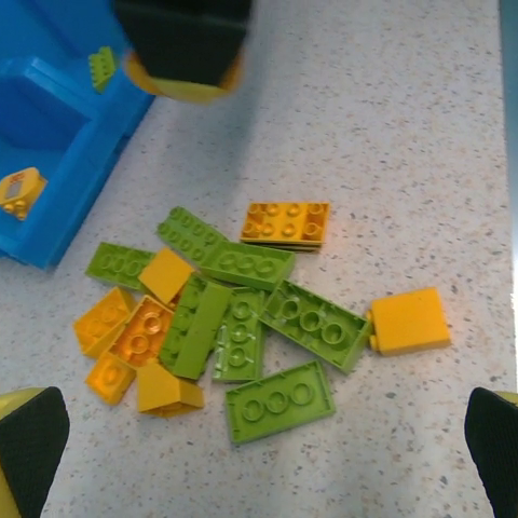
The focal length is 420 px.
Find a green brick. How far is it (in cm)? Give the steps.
Pixel: (275, 404)
Opposite edges: (228, 419), (328, 386)
Size in the image = √((328 − 228)² + (419 − 386)²) = 105 px
Actual size ≈ 6.6 cm
Depth = focal length × actual size / size in the image = 420 × 6.6 / 105 = 26.4 cm
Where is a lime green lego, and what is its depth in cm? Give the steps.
Pixel: (240, 350)
Opposite edges: (237, 381), (245, 287)
Size in the image = √((245 − 237)² + (381 − 287)²) = 94 px
Actual size ≈ 6.4 cm
Depth = focal length × actual size / size in the image = 420 × 6.4 / 94 = 28.6 cm
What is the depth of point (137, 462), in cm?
28.1
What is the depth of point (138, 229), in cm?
38.0
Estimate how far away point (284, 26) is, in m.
0.427
